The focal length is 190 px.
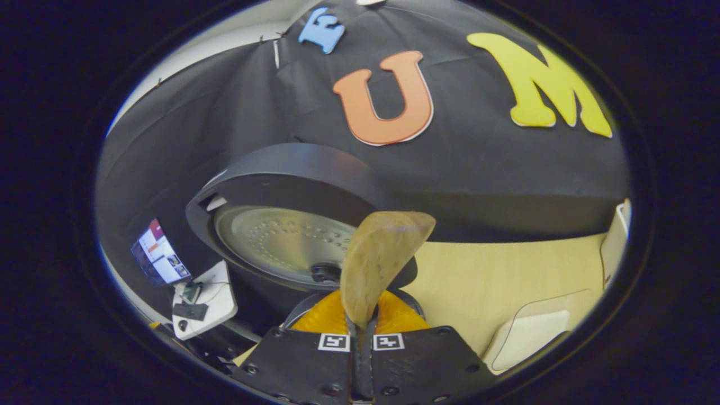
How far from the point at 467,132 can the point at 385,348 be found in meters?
0.487

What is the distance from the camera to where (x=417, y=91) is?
337mm

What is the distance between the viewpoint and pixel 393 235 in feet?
0.268

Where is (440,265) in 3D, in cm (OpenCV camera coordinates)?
(21.6, 13.4, 43.4)

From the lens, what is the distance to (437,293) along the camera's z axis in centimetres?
35.8

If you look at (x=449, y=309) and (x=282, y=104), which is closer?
(x=449, y=309)

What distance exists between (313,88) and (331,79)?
58 millimetres

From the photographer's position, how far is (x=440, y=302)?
1.092 ft

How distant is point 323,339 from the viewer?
0.066 m

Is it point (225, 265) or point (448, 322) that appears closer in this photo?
point (448, 322)

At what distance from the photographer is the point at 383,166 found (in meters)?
0.455

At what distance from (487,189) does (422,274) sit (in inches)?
11.05

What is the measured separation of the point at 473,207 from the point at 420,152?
0.196 metres

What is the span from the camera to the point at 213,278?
691 mm

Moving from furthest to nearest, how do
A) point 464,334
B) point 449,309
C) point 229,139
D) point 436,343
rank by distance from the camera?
point 229,139 → point 449,309 → point 464,334 → point 436,343

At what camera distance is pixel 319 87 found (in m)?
0.386

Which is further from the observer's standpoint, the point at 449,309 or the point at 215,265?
the point at 215,265

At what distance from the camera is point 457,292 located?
0.338 m

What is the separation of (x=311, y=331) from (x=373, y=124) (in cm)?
49.2

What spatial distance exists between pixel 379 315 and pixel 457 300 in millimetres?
325

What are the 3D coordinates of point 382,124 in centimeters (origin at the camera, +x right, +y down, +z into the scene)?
(6.5, -27.3, 41.2)

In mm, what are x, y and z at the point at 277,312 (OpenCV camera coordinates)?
(-474, 628, 897)

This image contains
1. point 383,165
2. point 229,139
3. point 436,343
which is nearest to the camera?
point 436,343
